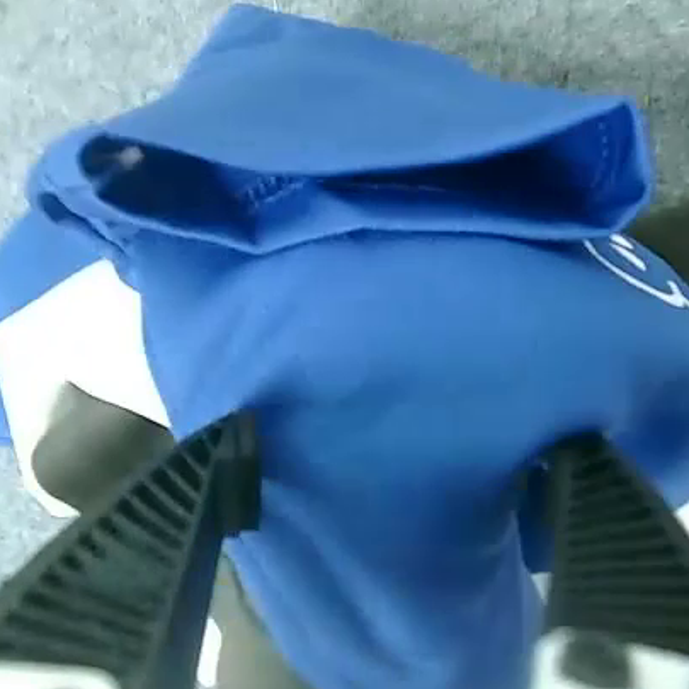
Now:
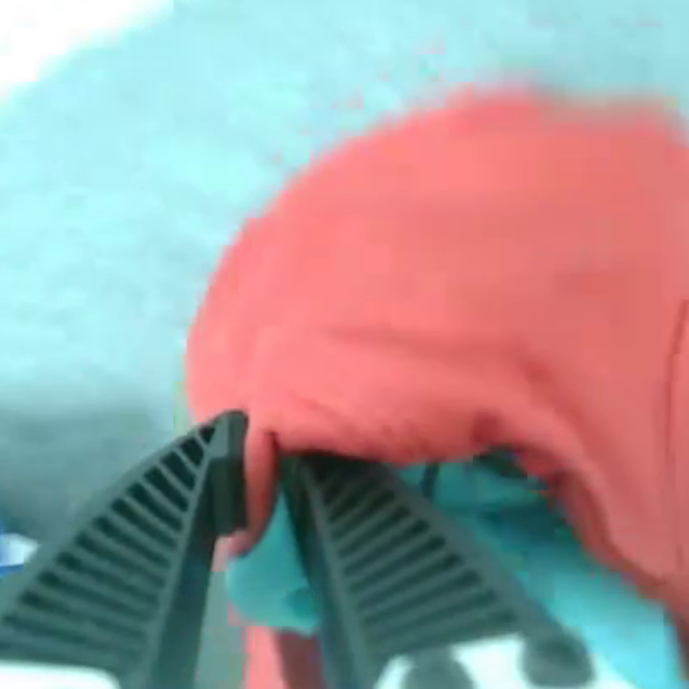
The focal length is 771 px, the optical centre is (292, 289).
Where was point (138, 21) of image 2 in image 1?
out of view
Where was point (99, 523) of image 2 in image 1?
on the gripper
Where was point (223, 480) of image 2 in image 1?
on the gripper
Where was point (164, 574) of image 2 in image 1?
on the gripper
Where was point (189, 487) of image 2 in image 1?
on the gripper
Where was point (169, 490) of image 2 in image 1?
on the gripper
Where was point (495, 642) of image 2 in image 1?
on the gripper
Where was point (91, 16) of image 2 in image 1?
out of view
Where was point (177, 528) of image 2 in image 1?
on the gripper
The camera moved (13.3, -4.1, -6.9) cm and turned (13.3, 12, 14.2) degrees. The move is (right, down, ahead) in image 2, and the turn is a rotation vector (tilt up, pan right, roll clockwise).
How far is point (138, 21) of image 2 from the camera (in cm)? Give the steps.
Match in image 1: out of view, so can't triangulate
Depth ≈ 35.5 cm
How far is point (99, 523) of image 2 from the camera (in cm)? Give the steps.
Match in image 1: it moves with the camera, so can't triangulate
Depth ≈ 10.1 cm
